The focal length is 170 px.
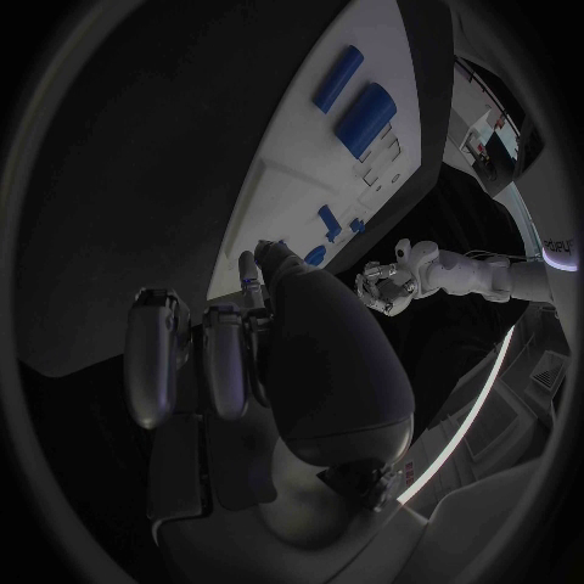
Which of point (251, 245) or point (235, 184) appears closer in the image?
point (235, 184)

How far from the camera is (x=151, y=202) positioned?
0.313 ft

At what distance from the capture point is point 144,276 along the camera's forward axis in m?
0.14

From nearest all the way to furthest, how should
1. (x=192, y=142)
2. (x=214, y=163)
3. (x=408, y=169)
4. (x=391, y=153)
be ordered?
(x=192, y=142) → (x=214, y=163) → (x=391, y=153) → (x=408, y=169)

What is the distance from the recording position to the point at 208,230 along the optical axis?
0.515 ft

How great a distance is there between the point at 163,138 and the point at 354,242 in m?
0.52

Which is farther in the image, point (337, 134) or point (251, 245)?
point (251, 245)

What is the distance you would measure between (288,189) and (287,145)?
3.6cm

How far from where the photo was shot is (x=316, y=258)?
36.0 centimetres

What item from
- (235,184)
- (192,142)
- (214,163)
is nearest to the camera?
(192,142)

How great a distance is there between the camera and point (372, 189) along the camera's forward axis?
0.26 metres

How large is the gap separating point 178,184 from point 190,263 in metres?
0.09

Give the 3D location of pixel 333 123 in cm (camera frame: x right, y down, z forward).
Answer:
(4.3, -12.8, 12.1)

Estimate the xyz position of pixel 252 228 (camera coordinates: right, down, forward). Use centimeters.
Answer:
(-3.8, -5.4, 16.7)

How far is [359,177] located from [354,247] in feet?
1.20

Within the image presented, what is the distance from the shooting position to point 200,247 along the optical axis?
6.60 inches

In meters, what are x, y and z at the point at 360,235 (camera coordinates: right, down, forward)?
(0.225, -0.139, 0.470)

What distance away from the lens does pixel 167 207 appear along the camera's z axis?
4.27 inches

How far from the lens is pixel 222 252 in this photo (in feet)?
0.62

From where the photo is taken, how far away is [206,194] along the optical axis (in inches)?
4.87

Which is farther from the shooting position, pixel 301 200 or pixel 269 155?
pixel 301 200

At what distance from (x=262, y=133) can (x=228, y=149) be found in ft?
0.10
